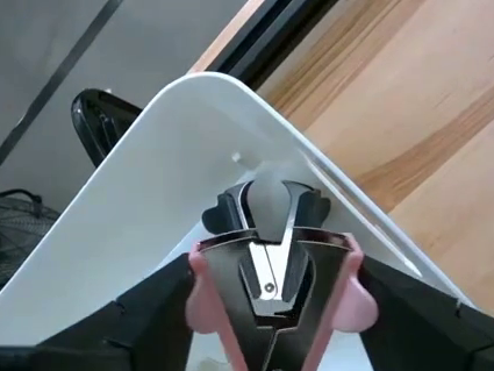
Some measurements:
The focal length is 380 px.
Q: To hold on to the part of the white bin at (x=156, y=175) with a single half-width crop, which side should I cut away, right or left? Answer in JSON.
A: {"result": "right"}
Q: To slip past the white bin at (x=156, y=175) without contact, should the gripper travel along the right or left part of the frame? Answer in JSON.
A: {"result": "right"}
